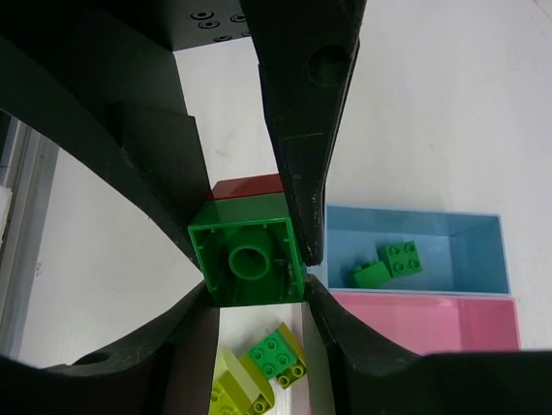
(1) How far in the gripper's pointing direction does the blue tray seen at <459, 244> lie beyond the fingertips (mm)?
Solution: Approx. 163 millimetres.
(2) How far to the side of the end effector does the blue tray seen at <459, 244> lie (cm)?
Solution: Maybe 20 centimetres to the right.
